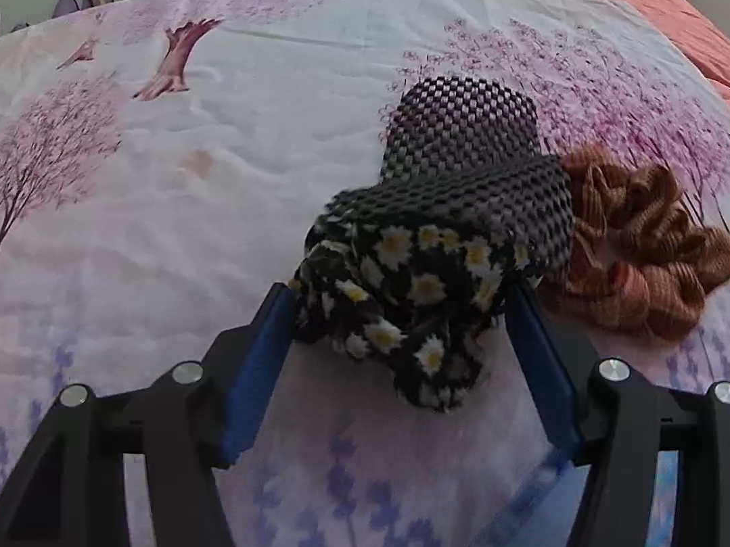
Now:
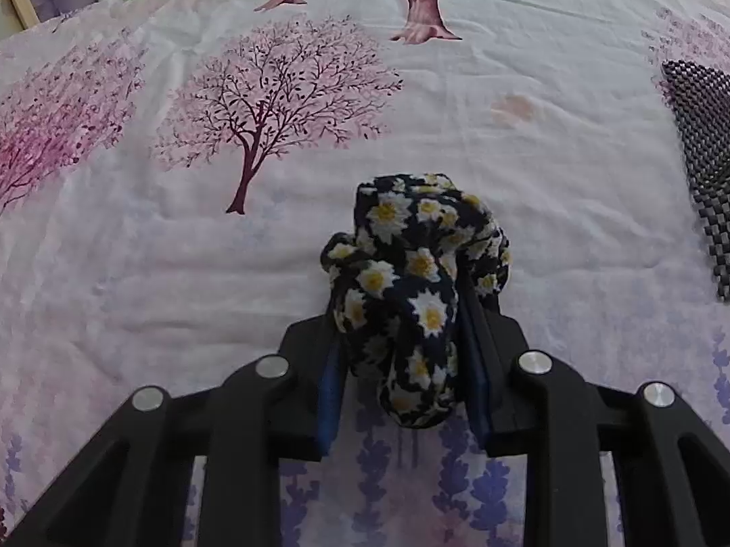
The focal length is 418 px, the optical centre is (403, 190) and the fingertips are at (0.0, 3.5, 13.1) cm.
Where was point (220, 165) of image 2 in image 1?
out of view
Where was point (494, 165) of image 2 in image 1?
[155, 226]
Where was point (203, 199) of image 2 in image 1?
out of view
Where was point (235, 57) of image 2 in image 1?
[23, 122]
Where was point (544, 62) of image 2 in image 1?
[254, 106]
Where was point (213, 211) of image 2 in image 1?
out of view
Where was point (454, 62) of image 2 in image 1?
[170, 116]
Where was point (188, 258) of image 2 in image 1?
out of view
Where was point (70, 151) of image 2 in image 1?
out of view
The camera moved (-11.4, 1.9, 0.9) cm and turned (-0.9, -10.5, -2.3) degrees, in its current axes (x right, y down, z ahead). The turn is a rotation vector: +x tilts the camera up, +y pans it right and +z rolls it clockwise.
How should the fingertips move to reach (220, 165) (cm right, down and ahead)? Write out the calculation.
Same point in image 1: out of view, so can't triangulate
Estimated depth ≈ 16.8 cm
Right of the camera ≈ -7.9 cm
Down from the camera ≈ -1.1 cm
From the fingertips = (right, down, depth) - fingertips = (-7.9, -1.1, 16.8) - (0.0, 3.5, 13.1) = (-7.9, -4.6, 3.7) cm
If I closed now, would that point be between the fingertips? no
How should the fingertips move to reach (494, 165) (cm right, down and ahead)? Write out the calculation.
Same point in image 1: (155, 226)
Lens distortion: too large to triangulate
Estimated depth ≈ 16.4 cm
Right of the camera = (x - centre x) · depth / focal length = (494 - 403) · 16.4 / 418 = 3.6 cm
Down from the camera = (y - centre y) · depth / focal length = (165 - 190) · 16.4 / 418 = -1.0 cm
From the fingertips = (right, down, depth) - fingertips = (3.6, -1.0, 16.4) - (0.0, 3.5, 13.1) = (3.6, -4.5, 3.3) cm
If I closed now, would that point be between the fingertips? no
